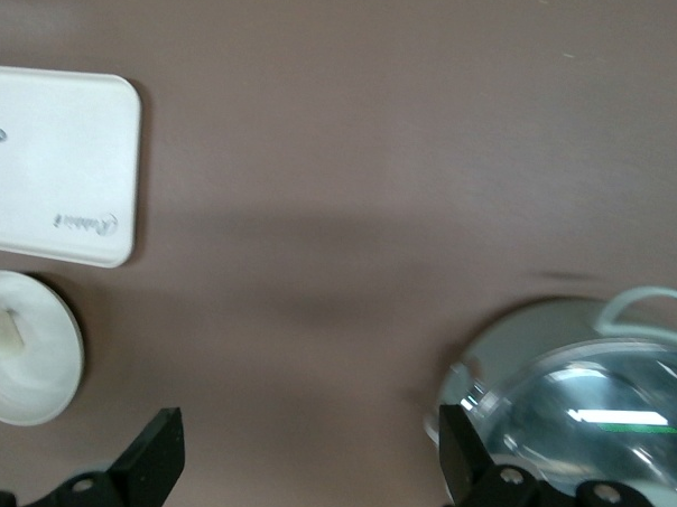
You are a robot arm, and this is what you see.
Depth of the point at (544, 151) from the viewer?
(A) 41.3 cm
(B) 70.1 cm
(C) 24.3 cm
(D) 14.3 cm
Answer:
A
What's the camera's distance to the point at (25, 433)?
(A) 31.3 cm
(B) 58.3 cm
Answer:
B
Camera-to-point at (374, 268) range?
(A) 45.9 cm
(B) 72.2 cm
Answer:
A
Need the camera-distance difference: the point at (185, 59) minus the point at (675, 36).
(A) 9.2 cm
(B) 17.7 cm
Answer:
A
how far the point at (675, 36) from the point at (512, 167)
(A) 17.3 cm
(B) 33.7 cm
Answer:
A
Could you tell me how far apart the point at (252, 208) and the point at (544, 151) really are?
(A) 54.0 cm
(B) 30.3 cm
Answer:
B
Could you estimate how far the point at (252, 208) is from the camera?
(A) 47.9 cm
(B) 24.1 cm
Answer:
A
